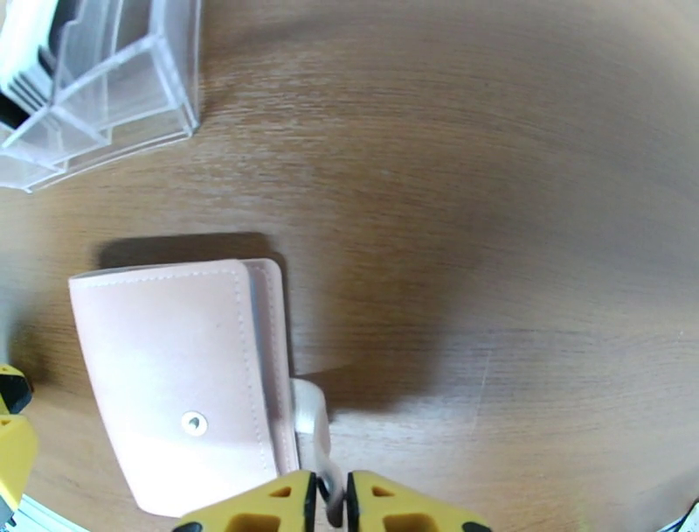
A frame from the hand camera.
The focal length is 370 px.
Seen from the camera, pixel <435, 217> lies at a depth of 108 mm.
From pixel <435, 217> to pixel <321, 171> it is 37 mm.
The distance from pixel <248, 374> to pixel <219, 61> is 103 mm.
